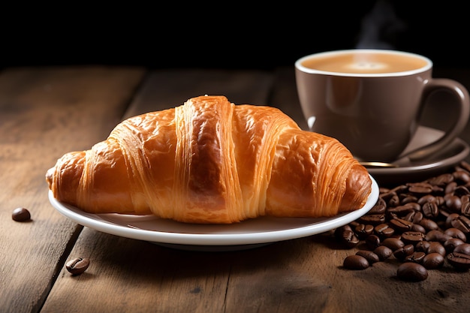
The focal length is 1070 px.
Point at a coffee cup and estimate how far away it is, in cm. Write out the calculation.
Location: (375, 100)
Edge pixels: (296, 85), (468, 119)
Size in pixels = sqrt((468 - 296)**2 + (119 - 85)**2) = 175 px
Actual size ~ 10.4 cm
Depth = focal length * actual size / size in pixels = 1070 * 10.4 / 175 = 63.6 cm
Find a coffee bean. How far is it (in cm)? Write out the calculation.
Location: (411, 272)
Edge pixels: (396, 270), (427, 273)
Size in pixels = sqrt((427 - 396)**2 + (273 - 270)**2) = 31 px
Actual size ~ 1.5 cm
Depth = focal length * actual size / size in pixels = 1070 * 1.5 / 31 = 51.8 cm
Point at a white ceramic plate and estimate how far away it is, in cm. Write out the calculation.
Location: (211, 231)
Edge pixels: (64, 215), (375, 202)
Size in pixels = sqrt((375 - 64)**2 + (215 - 202)**2) = 311 px
Actual size ~ 15.1 cm
Depth = focal length * actual size / size in pixels = 1070 * 15.1 / 311 = 52.0 cm
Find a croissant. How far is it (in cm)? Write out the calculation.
Location: (212, 167)
Edge pixels: (52, 167), (366, 170)
Size in pixels = sqrt((366 - 52)**2 + (170 - 167)**2) = 314 px
Actual size ~ 15.6 cm
Depth = focal length * actual size / size in pixels = 1070 * 15.6 / 314 = 53.2 cm
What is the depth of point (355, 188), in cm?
53.2
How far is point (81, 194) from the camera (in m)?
0.539
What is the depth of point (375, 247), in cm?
54.0
